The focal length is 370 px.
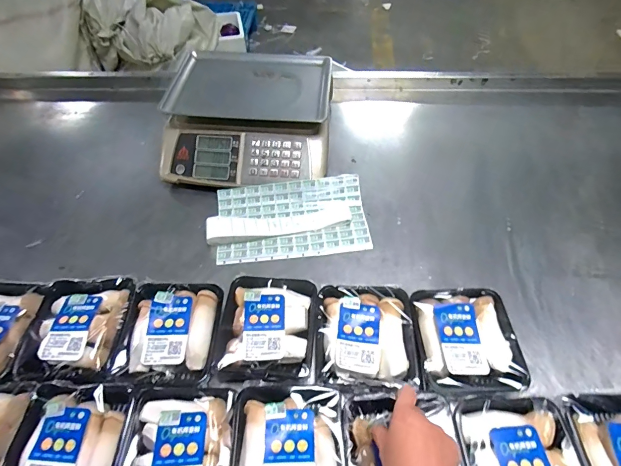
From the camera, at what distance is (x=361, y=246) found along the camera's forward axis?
0.68 m

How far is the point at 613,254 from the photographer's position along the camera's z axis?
0.65 m

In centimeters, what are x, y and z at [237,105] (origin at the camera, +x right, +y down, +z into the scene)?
(-16.0, -27.8, 80.2)

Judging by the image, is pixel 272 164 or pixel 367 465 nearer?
pixel 367 465

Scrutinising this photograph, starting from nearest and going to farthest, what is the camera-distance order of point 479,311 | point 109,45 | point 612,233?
point 479,311
point 612,233
point 109,45

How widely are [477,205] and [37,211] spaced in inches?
33.78

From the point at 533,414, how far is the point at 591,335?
200 millimetres

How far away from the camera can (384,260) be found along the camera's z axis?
2.146ft

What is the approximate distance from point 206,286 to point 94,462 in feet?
0.83

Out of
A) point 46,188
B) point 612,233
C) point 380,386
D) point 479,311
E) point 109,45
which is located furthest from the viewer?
point 109,45

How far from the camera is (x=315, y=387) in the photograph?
0.48m

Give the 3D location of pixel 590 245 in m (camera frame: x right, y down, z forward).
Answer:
(0.502, 0.023, 0.661)

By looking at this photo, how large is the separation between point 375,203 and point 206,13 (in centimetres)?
143.1

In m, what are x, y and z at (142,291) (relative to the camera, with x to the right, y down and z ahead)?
(-0.258, 0.091, 0.568)

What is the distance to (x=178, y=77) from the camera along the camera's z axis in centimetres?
80.3

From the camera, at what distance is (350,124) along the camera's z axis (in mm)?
885

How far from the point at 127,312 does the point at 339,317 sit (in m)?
0.31

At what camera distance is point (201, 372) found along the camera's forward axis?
1.669 ft

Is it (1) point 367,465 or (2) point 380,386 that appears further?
(2) point 380,386

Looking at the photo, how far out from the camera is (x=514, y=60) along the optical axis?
2.31m

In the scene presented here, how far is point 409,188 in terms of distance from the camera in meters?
0.76

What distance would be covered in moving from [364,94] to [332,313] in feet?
2.10

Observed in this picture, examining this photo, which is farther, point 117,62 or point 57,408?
point 117,62
